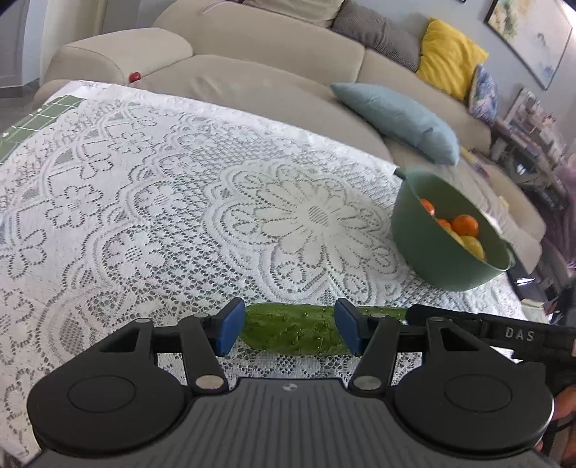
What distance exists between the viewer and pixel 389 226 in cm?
37.0

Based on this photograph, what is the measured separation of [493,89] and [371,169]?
1420 millimetres

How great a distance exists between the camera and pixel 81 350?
13.1 cm

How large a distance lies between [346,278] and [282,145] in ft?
0.877

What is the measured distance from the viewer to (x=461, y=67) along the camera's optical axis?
1023mm

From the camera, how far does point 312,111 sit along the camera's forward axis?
624mm

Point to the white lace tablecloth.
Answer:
[179,201]

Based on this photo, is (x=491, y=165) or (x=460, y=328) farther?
(x=491, y=165)

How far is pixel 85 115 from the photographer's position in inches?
12.36

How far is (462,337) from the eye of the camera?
75mm

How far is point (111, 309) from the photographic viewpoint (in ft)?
0.528

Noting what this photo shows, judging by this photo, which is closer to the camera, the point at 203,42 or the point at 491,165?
the point at 203,42

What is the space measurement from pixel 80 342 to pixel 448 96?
5.471ft

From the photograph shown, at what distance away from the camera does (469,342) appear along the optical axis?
2.77 inches

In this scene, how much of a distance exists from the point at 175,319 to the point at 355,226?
9.55 inches

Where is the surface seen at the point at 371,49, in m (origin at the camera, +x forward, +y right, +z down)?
(1.021, 0.397, -0.933)

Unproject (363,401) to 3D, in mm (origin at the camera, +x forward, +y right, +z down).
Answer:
(53, 17, 38)

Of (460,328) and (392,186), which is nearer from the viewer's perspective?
(460,328)
